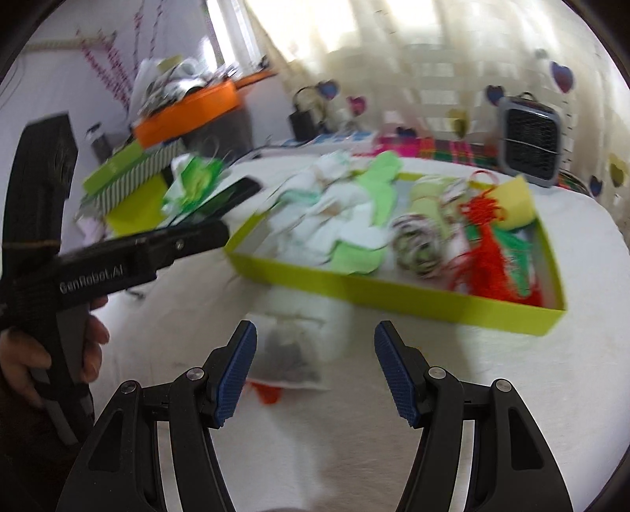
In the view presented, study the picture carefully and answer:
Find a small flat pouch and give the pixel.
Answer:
[287,355]

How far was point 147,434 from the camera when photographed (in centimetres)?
4.7

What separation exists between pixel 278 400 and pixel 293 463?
45mm

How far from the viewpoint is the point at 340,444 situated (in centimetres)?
11.1

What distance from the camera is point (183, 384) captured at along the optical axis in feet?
0.21

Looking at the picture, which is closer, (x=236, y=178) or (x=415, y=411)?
(x=415, y=411)

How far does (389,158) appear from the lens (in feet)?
0.77

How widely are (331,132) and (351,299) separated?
457mm

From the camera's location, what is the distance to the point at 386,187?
231 mm

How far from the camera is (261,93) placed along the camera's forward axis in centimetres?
50.5

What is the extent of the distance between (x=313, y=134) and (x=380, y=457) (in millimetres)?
531

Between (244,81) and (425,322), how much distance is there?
69.3 centimetres

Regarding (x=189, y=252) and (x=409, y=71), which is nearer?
(x=189, y=252)

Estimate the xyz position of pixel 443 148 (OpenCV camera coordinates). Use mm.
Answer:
(249, -222, 378)

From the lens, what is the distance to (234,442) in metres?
0.12

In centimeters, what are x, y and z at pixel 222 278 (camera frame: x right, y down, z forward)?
(-9.3, 1.4, 23.6)

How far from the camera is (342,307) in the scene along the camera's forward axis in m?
0.18

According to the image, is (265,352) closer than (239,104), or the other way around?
(265,352)
